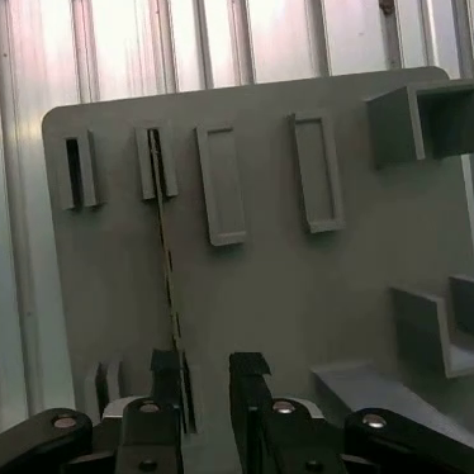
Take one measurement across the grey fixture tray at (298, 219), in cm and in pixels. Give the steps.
Physical span: about 20.5 cm
Opposite edges: (64, 297), (472, 252)
Apparent span = sqrt((472 - 64)^2 + (297 - 252)^2) = 410 px
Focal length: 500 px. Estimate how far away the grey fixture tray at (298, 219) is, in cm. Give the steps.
Depth = focal length * physical span / apparent span = 500 * 20.5 / 410 = 25.0 cm
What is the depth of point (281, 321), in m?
0.245
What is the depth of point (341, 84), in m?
0.251
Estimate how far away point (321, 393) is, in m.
0.241
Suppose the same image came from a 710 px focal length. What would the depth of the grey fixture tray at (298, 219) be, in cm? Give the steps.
Depth = focal length * physical span / apparent span = 710 * 20.5 / 410 = 35.5 cm
